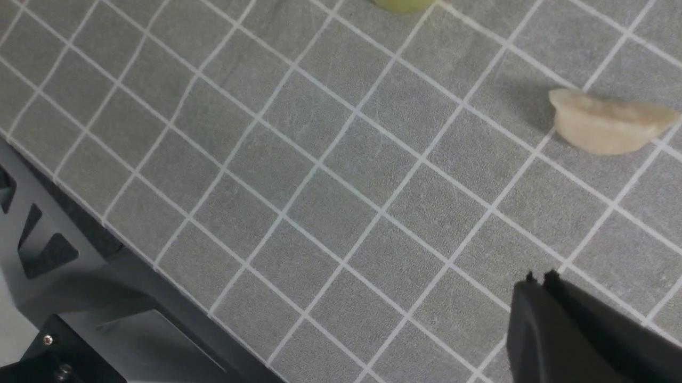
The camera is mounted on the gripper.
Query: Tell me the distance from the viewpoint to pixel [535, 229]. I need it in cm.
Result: 26.6 cm
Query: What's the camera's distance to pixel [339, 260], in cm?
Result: 29.1 cm
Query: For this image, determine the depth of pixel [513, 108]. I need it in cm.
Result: 27.2 cm
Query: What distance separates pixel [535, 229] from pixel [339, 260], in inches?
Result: 4.4 in
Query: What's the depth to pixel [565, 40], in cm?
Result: 26.8 cm
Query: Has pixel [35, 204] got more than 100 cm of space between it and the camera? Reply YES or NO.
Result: NO
